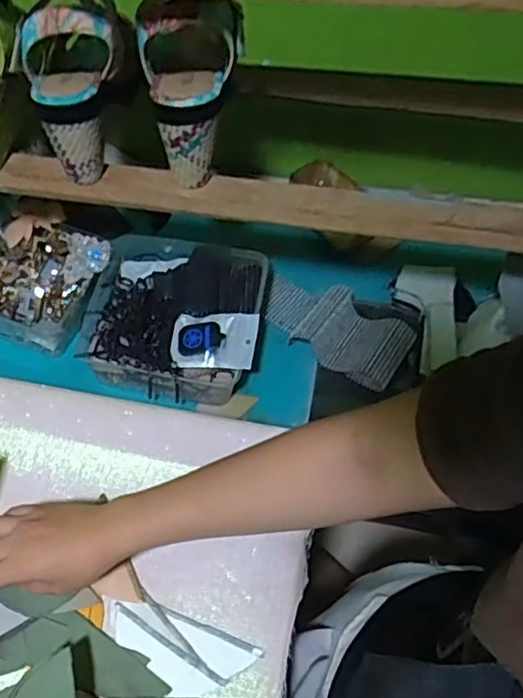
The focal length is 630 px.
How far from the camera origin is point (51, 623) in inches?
19.07

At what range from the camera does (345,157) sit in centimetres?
94.3

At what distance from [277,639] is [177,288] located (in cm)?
42.8

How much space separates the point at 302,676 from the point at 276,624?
0.115 m

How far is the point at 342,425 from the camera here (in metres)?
0.413

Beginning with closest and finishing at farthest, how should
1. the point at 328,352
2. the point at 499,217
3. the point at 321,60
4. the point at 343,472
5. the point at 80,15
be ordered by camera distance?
the point at 343,472 < the point at 80,15 < the point at 499,217 < the point at 321,60 < the point at 328,352

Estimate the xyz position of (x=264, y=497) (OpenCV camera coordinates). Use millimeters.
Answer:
(2, 101, 416)

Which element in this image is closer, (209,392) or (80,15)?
(80,15)

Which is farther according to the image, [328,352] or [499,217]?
[328,352]

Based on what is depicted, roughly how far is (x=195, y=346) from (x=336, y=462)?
1.158ft

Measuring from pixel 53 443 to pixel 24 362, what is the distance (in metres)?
0.228

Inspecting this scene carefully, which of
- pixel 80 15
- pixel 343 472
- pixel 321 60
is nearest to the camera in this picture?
pixel 343 472

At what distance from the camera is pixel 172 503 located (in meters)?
0.433

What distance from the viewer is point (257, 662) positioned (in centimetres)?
49.8

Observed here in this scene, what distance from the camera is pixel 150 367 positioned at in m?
0.723

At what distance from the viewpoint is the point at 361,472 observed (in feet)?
1.304

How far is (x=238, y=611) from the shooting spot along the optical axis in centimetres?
52.0

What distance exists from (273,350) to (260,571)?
31.8 centimetres

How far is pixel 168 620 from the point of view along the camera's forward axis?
50.6 cm

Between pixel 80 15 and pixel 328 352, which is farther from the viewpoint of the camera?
pixel 328 352

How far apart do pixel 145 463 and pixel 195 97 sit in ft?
0.997

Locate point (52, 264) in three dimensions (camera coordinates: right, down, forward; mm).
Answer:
(-259, -101, 777)

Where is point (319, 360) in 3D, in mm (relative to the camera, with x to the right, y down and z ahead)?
(64, 21, 785)
